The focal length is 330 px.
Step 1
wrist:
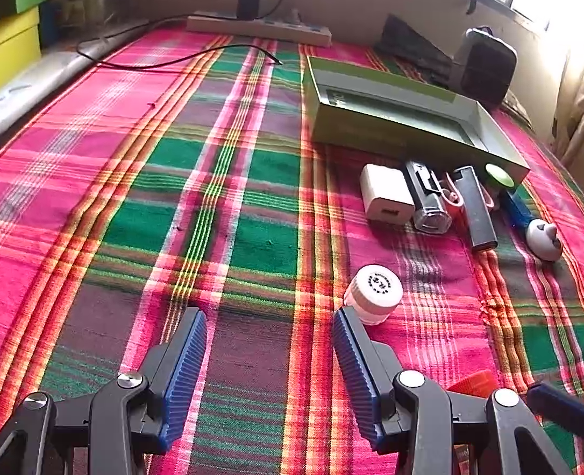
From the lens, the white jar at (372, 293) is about 158 mm away.
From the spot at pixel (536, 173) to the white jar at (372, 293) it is 383 mm.
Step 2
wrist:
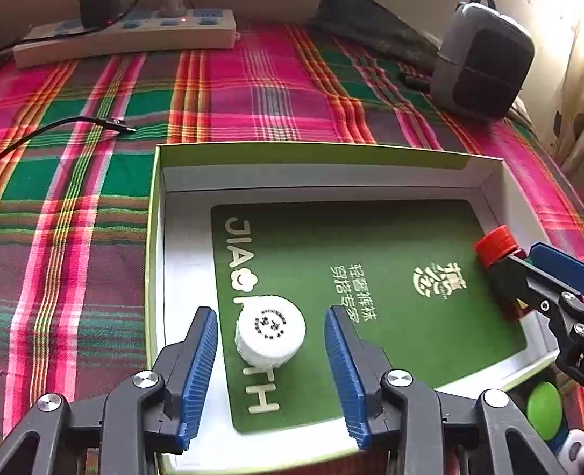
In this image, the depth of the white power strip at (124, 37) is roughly 260 mm.
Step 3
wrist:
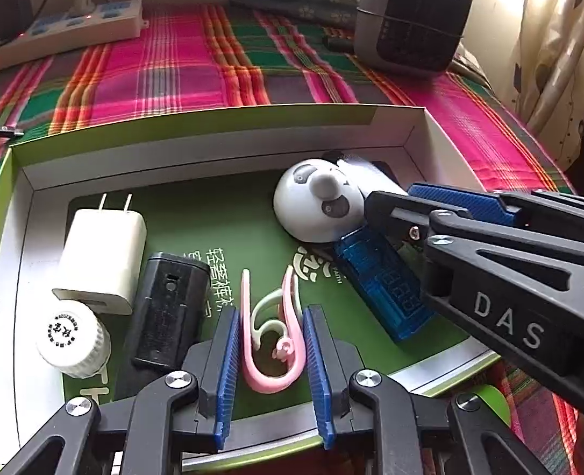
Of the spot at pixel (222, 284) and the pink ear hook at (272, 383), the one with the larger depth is the spot at pixel (222, 284).
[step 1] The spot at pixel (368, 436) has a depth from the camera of 71 mm.
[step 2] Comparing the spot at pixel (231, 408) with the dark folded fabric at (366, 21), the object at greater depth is the dark folded fabric at (366, 21).
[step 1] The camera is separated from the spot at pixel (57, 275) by 146 mm.
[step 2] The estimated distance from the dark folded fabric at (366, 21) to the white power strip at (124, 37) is 307 mm.
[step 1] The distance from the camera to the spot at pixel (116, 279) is 154 mm.
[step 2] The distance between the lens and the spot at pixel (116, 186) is 173 mm.
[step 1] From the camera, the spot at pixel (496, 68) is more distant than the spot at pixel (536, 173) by 69 mm.
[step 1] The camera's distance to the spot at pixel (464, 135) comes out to 362 mm.
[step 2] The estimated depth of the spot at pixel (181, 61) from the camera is 274 mm.
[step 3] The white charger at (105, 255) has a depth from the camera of 112 mm.
